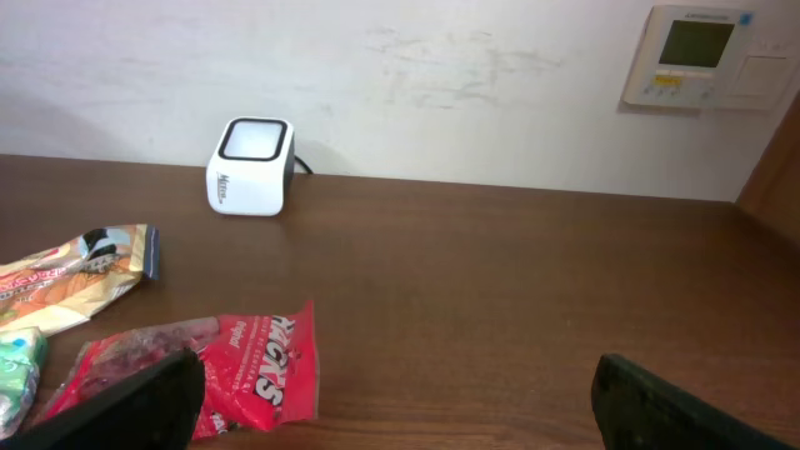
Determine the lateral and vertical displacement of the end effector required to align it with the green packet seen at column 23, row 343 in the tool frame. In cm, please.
25.0 cm to the left, 11.3 cm down
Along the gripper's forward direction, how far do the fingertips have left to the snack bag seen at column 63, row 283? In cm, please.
20.2 cm
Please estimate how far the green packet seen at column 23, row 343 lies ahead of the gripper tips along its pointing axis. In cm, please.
13.7 cm
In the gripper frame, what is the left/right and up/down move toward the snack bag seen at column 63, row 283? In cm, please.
27.2 cm to the left, 10.8 cm down
